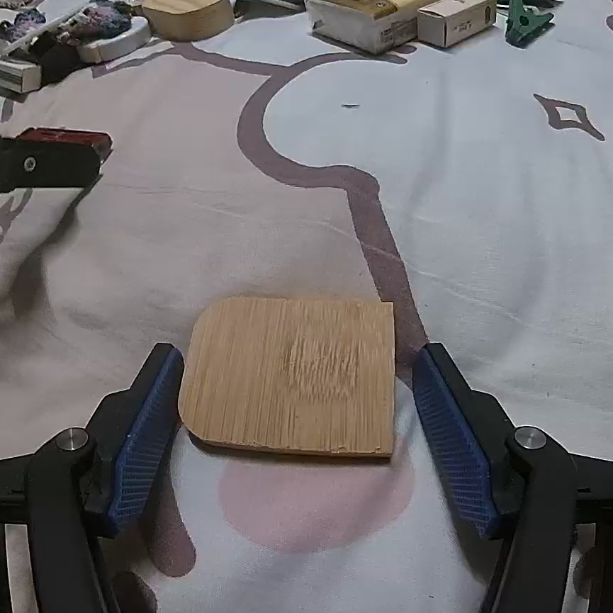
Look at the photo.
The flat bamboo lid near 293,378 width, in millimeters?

52

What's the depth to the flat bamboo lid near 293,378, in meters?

0.102

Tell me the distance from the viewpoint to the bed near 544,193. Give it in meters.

0.133

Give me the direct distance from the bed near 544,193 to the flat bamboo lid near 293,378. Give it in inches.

4.1

